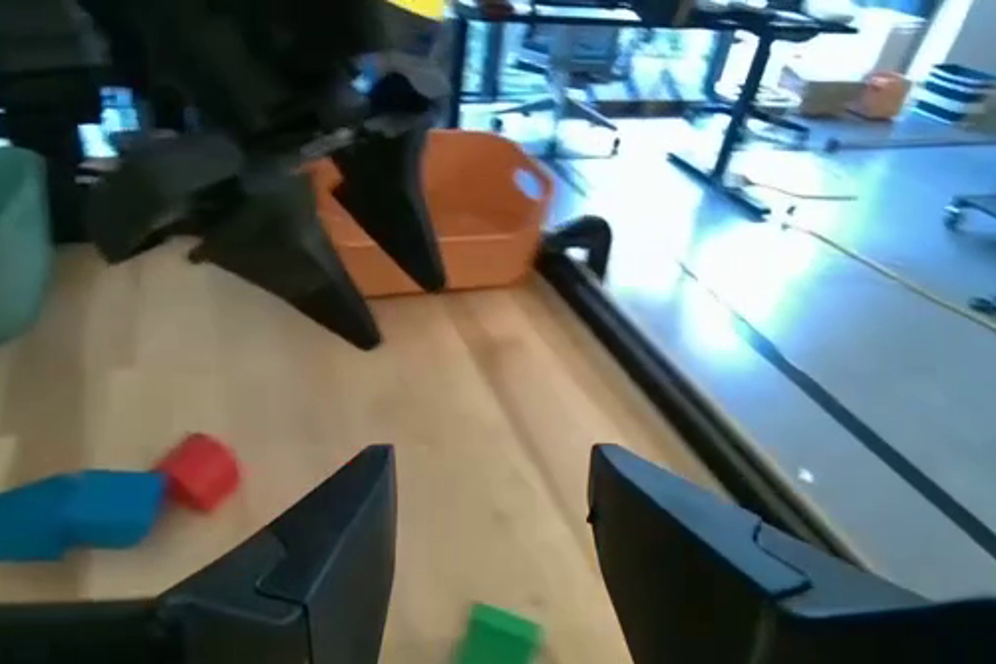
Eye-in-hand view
- Not the length, the width: how wide is the small blue block @ x=116, y=503?
- 38mm
- Test: the red block @ x=199, y=464 width greater than 66mm? Reply YES or NO.
- NO
